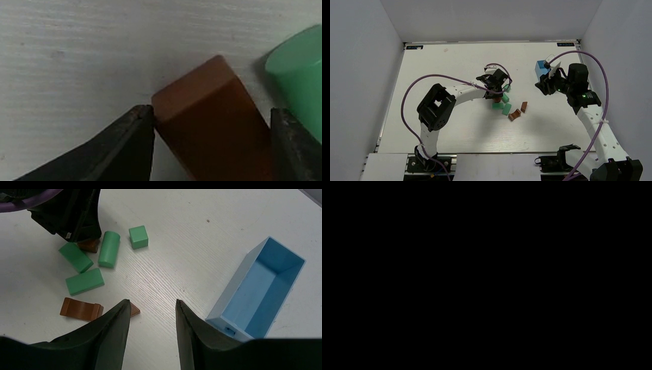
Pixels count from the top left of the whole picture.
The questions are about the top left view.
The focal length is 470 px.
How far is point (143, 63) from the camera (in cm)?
16.6
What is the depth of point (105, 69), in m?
0.164
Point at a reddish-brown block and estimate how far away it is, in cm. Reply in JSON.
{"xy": [215, 154], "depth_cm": 14.7}
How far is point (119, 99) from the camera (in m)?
0.168
